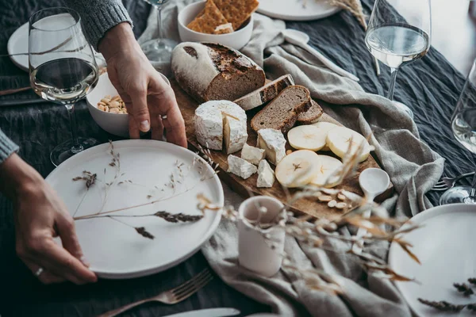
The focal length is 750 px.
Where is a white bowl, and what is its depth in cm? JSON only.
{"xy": [108, 117], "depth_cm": 114.8}
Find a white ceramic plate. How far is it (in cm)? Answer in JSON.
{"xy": [144, 174], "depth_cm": 108.7}
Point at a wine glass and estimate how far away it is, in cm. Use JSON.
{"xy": [62, 68], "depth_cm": 105.7}
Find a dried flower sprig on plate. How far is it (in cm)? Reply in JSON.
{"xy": [152, 198], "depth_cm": 104.8}
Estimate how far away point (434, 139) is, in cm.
121.8
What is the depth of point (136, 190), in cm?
105.9
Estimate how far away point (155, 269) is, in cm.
95.3
